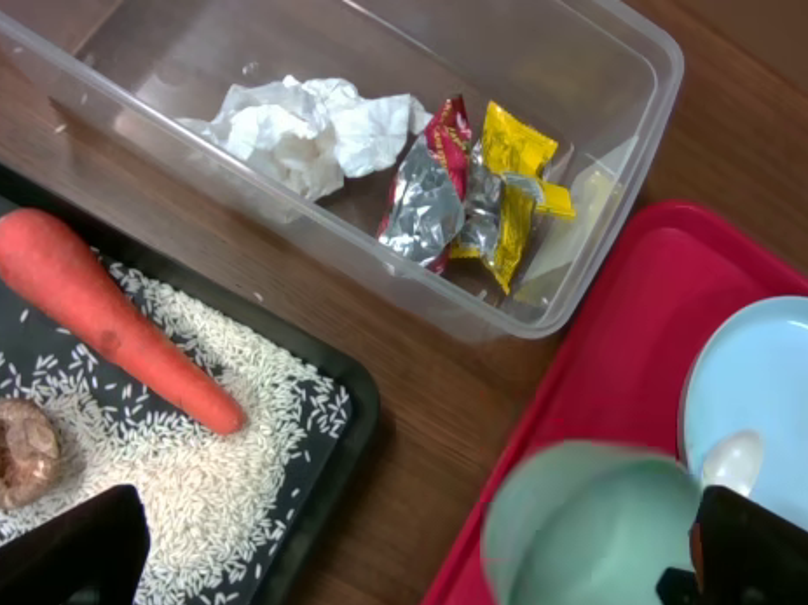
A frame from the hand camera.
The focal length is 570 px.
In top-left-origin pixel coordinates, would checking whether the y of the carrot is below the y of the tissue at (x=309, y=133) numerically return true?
No.
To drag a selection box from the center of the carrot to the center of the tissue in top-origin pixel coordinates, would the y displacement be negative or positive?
Negative.
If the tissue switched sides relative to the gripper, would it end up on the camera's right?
Yes.
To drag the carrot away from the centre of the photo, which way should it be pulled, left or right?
Left.
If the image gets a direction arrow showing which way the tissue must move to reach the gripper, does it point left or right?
Right.
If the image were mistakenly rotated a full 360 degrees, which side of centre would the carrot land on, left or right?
Left.
